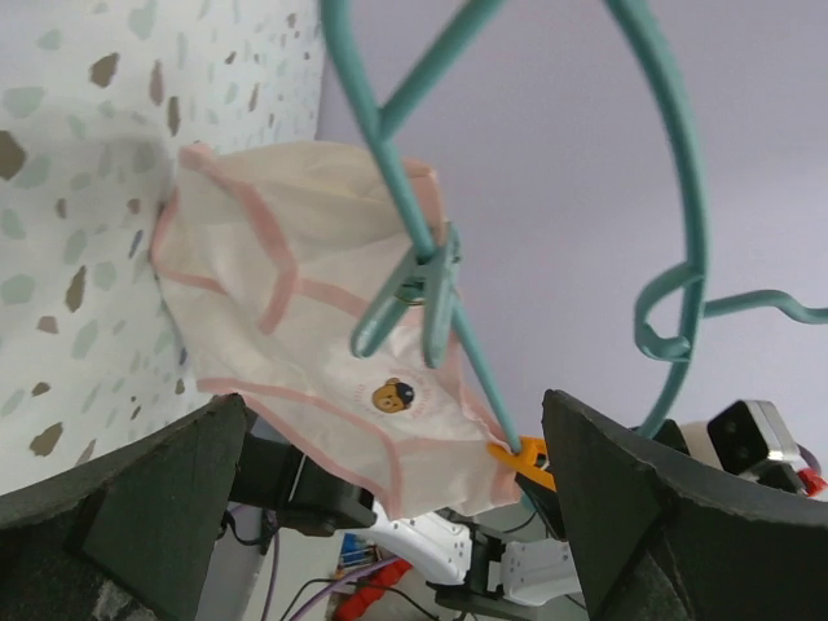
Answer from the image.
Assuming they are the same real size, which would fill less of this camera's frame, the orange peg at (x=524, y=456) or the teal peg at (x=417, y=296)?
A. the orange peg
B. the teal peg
A
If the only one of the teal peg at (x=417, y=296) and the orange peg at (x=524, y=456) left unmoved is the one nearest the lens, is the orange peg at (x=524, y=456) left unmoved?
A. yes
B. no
B
